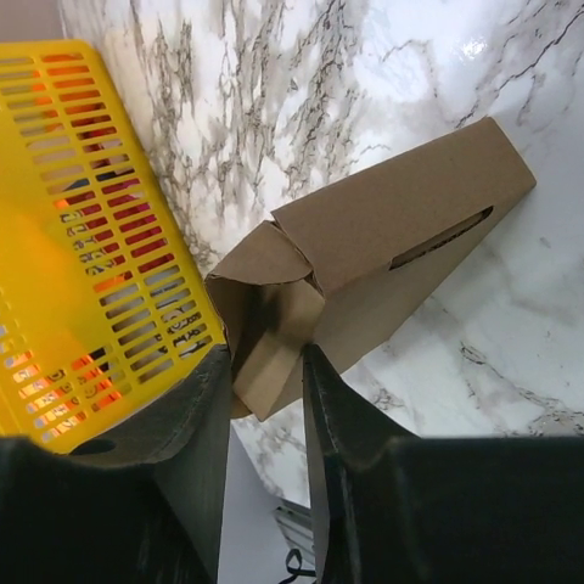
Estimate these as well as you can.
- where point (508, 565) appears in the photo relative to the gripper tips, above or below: below
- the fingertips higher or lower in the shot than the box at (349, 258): lower
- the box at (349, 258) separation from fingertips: 2 inches
